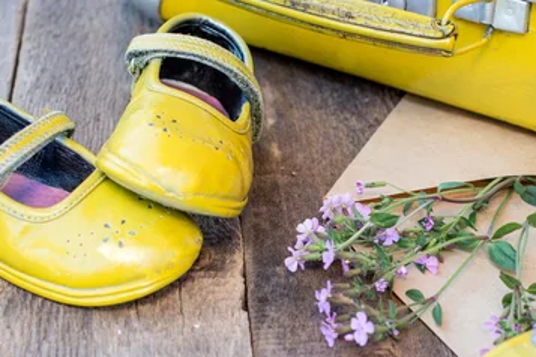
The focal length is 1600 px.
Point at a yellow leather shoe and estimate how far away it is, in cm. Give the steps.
Location: (188, 119)
Edge pixels: (180, 209), (197, 15)
Size in pixels = √((197 − 180)² + (209 − 15)²) = 195 px
Real size ≈ 8.8 cm
Distance from the camera = focal length × real size / size in pixels = 1600 × 8.8 / 195 = 72.2 cm
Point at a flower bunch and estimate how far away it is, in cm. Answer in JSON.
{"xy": [422, 248], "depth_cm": 73.4}
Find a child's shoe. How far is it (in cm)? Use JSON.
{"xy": [26, 200], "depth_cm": 74.1}
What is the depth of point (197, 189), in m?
0.70
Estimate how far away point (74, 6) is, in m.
0.94
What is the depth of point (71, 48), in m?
0.90
